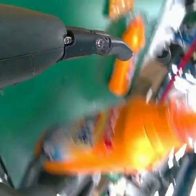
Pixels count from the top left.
[INFO] the surface at (107, 90) rearward offset from the surface at (57, 120): 8 inches.
[INFO] the surface at (164, 63) rearward offset from the surface at (71, 23): 27 inches.
[INFO] the surface at (73, 118) rearward offset from the surface at (11, 88): 11 inches.
[INFO] the surface at (162, 63) distance from viewpoint: 41 inches.
[INFO] measured distance the surface at (164, 63) to the surface at (11, 88): 37 inches.
